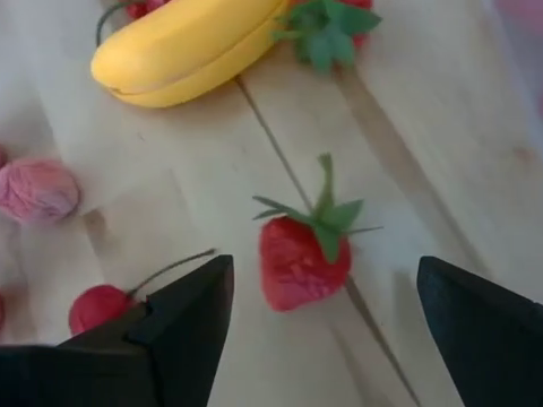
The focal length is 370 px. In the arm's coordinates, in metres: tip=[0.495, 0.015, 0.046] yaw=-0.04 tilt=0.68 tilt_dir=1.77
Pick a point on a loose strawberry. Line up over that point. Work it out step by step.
Loose strawberry: pixel (304, 256)
Spot straight below the gripper: (328, 272)
Offset right in the picture ≈ -0.007 m
Offset up in the picture ≈ 0.005 m
Picture right, in the arm's axes = (cos(yaw), sin(yaw)) = (cos(-0.04), sin(-0.04)) = (0.999, -0.040)
Picture up, in the arm's axes = (-sin(yaw), cos(yaw)) = (0.040, 0.999)
Move = offset right × picture right + offset up × picture up = -0.007 × (0.999, -0.040) + 0.005 × (0.040, 0.999) = (-0.007, 0.005) m
Goal = tip + move = (0.495, 0.015) + (-0.007, 0.005) = (0.488, 0.020) m
Length of the move = √((-0.007)² + 0.005²) = 0.009 m
Lined up to begin with (within 0.02 m)? 0.009 < 0.02, so yes
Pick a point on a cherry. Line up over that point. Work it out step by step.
Cherry: pixel (101, 306)
Spot straight below the gripper: (328, 272)
Offset right in the picture ≈ -0.078 m
Offset up in the picture ≈ -0.010 m
Picture right, in the arm's axes = (cos(yaw), sin(yaw)) = (cos(-0.04), sin(-0.04)) = (0.999, -0.040)
Picture up, in the arm's axes = (-sin(yaw), cos(yaw)) = (0.040, 0.999)
Move = offset right × picture right + offset up × picture up = -0.078 × (0.999, -0.040) + (-0.010) × (0.040, 0.999) = (-0.078, -0.007) m
Goal = tip + move = (0.495, 0.015) + (-0.078, -0.007) = (0.417, 0.008) m
Length of the move = √((-0.078)² + (-0.007)²) = 0.078 m
Lined up to begin with (within 0.02 m)? 0.078 ≥ 0.02, so no
